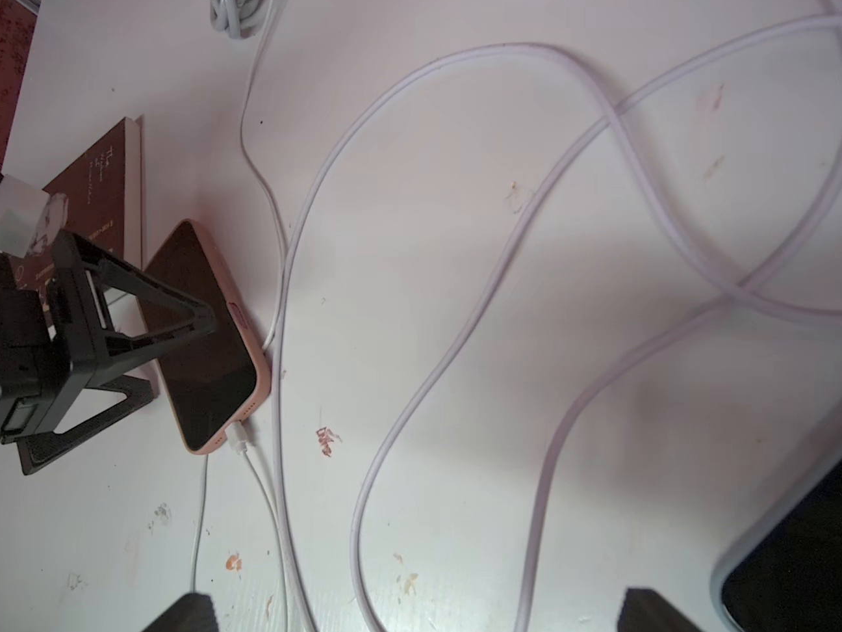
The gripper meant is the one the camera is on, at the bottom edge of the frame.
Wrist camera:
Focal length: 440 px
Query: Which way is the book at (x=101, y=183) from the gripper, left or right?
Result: Left.
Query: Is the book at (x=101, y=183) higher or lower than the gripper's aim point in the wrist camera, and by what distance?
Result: Up 54 mm.
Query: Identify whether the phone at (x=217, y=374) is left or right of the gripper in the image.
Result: Left.
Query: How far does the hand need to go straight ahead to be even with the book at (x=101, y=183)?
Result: Around 344 mm.
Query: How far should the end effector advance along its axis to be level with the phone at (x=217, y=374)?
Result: Around 184 mm.
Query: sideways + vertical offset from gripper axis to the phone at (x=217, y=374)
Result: Left 125 mm, down 38 mm.
